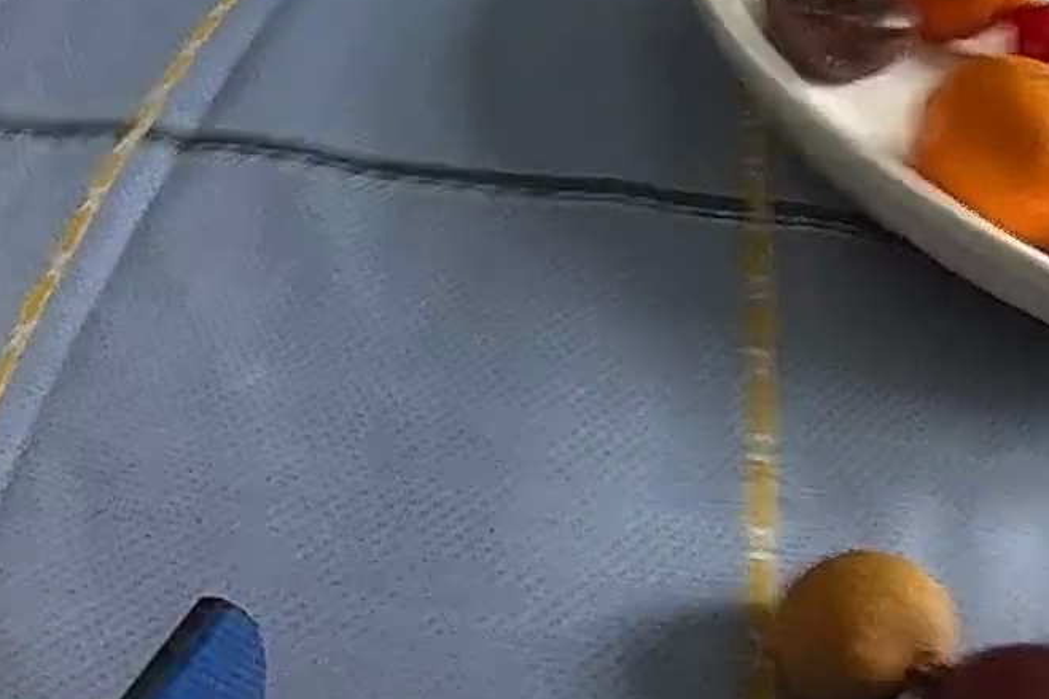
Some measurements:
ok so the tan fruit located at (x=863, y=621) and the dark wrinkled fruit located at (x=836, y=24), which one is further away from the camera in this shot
The dark wrinkled fruit
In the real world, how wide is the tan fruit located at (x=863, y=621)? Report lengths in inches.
~1.1 inches
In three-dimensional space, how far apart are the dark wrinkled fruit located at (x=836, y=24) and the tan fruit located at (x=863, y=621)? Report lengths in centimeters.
~16.2 centimeters
